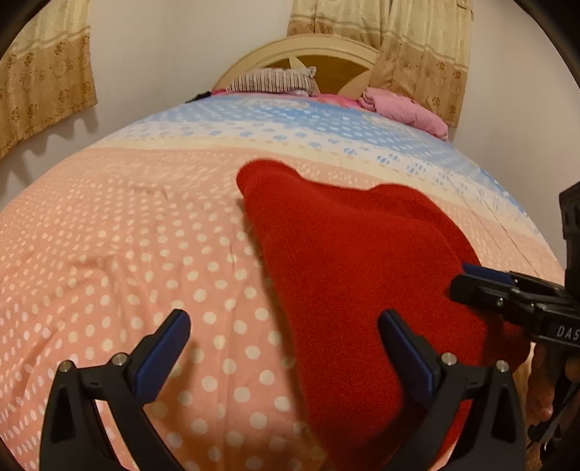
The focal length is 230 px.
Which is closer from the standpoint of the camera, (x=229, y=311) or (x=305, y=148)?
(x=229, y=311)

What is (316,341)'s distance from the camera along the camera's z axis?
10.0 centimetres

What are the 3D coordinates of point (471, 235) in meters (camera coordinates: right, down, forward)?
(0.284, -0.005, 0.270)

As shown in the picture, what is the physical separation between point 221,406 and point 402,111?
4.873ft

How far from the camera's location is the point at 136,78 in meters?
1.16

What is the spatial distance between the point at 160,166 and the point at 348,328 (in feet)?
1.20

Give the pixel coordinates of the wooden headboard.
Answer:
(299, 50)

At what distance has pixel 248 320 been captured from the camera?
0.15m

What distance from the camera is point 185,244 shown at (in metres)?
0.19

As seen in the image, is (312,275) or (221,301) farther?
(221,301)

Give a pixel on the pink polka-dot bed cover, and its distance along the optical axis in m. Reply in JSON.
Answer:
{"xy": [121, 253], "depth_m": 0.168}

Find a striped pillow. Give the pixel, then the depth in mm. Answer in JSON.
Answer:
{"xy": [269, 79], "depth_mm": 1275}

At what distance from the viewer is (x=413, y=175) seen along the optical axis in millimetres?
412

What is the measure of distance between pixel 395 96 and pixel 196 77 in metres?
1.66

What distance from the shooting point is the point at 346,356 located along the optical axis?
0.292ft

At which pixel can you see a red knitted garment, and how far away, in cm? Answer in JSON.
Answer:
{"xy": [343, 260], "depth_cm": 12.7}

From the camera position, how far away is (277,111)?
763 millimetres

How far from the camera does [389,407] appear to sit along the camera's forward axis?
0.07 metres

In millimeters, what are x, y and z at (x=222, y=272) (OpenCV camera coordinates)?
(-54, 29, 172)

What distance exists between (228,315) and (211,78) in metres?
2.09

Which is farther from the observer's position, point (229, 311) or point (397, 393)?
point (229, 311)
